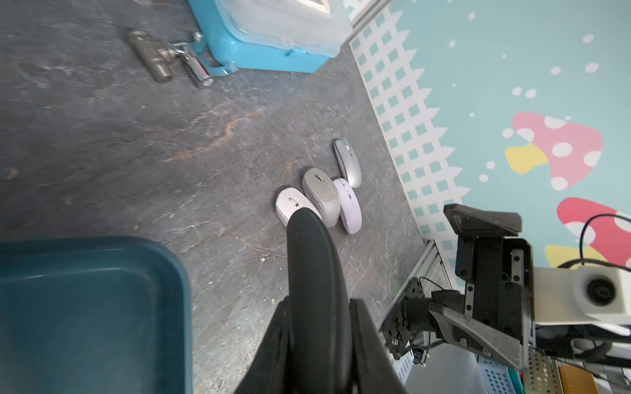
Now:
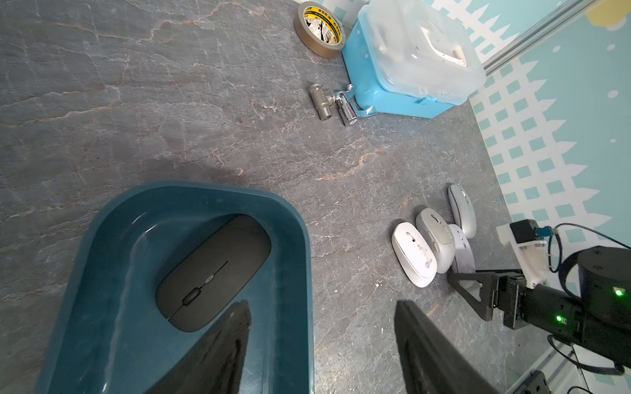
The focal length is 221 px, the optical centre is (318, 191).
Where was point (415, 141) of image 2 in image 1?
[295, 99]
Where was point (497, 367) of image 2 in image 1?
[384, 287]
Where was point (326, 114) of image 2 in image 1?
[164, 75]
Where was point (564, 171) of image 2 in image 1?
[425, 114]
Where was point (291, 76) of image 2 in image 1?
[93, 19]
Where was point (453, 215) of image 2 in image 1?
[340, 170]
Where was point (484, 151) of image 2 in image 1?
[368, 102]
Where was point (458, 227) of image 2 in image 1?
[345, 180]
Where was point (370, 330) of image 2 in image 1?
[258, 306]
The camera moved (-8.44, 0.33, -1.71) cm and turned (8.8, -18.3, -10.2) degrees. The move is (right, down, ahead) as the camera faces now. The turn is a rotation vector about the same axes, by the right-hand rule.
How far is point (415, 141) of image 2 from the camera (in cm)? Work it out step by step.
Same point in image 1: (295, 99)
Lens distortion: small
Without the rotation = (295, 99) rotated by (-8.8, 18.3, 10.2) degrees = (379, 139)
Shift in x = 379 - 415 = -36 px
Pixels from centre = 379 - 318 = 61 px
Depth = (focal length × move right - pixels from centre × move ahead) / shift = (221 × (-8.44) - 61 × (-1.71)) / (-36) = (-1865.24 - (-104.31)) / (-36) = -1760.93 / (-36) = 48.9 cm
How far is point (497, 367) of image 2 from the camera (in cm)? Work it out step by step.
Same point in image 1: (384, 287)
Lens distortion: small, but non-square pixels can throw off triangulation
Depth ≈ 39.6 cm
